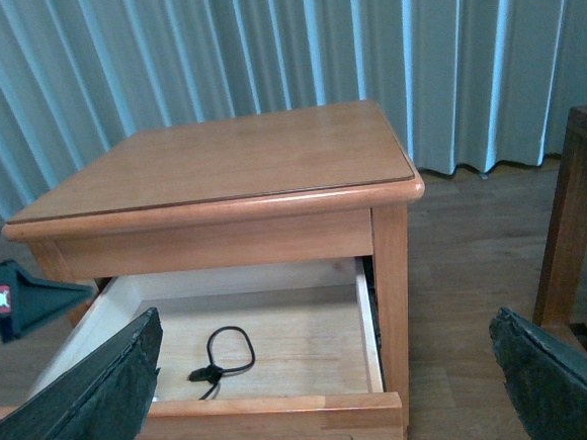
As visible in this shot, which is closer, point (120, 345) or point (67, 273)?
point (120, 345)

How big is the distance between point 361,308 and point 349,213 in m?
0.10

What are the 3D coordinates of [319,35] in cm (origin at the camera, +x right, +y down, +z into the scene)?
(8.6, -61.9, 136.1)

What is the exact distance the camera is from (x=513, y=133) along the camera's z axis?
1.45 metres

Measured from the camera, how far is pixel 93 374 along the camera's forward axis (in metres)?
0.07

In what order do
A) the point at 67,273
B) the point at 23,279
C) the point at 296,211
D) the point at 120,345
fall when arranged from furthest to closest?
the point at 67,273, the point at 296,211, the point at 23,279, the point at 120,345

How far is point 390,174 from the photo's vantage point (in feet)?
1.40

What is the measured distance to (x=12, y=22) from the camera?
4.432 feet

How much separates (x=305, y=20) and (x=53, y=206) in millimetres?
1101

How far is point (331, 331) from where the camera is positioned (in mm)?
510

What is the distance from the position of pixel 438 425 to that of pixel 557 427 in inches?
27.82

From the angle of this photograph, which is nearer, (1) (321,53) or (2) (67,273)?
(2) (67,273)

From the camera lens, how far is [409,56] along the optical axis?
1366mm

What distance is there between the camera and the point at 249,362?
48.5cm

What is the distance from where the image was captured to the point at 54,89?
1480 mm

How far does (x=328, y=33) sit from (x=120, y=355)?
1.44 m

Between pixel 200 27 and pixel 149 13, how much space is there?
18.0cm

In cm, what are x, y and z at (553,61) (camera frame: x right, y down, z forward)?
(83.2, -50.9, 130.3)

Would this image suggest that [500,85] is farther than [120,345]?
Yes

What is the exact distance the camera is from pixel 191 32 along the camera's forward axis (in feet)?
4.53

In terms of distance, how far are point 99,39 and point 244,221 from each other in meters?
1.30

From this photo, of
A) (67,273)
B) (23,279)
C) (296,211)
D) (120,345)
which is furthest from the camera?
(67,273)

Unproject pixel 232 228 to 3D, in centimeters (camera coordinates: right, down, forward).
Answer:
(-6.9, 0.9, 45.1)
